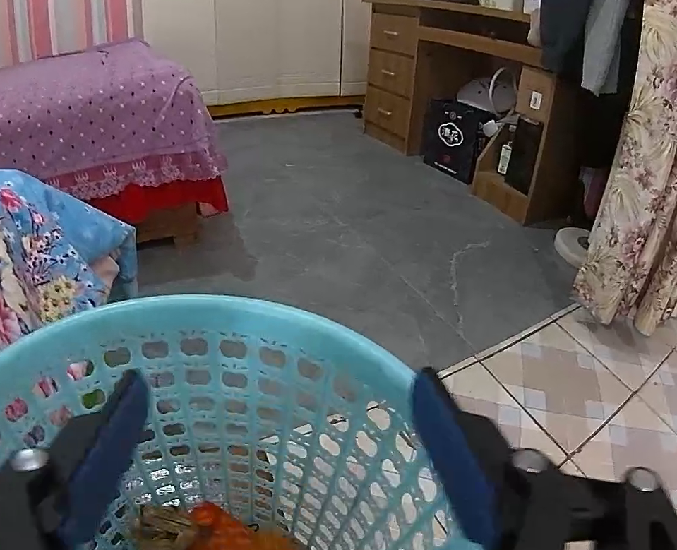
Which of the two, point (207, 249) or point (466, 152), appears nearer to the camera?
point (207, 249)

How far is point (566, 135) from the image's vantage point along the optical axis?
1331mm

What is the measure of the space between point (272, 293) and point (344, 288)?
0.184m

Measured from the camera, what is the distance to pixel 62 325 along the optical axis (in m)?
0.199

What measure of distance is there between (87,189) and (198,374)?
875 mm

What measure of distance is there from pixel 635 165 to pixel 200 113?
1020mm

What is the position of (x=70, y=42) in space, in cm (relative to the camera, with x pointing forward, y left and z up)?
(211.0, 168.0, 150.3)

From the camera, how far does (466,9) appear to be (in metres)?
1.418

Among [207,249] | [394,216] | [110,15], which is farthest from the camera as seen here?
[110,15]

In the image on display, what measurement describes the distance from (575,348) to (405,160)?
4.031ft

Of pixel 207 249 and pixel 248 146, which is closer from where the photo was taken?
pixel 207 249

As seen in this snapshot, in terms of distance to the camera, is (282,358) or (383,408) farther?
(282,358)

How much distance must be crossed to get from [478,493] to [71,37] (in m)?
3.078

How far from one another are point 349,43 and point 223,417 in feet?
8.803

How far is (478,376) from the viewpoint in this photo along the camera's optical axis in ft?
2.906

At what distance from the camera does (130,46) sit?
1.667m

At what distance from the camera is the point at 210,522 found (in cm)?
29.8

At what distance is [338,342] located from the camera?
22.1cm

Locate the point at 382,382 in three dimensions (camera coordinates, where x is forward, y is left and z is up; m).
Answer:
(0.207, -0.022, -0.052)

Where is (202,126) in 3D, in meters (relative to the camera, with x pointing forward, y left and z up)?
(0.958, 0.319, 0.356)

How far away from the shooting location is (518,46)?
1.255 meters

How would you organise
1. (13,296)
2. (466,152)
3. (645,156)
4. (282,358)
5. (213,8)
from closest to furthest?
(282,358), (13,296), (645,156), (466,152), (213,8)

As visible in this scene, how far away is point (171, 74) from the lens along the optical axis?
0.935 metres
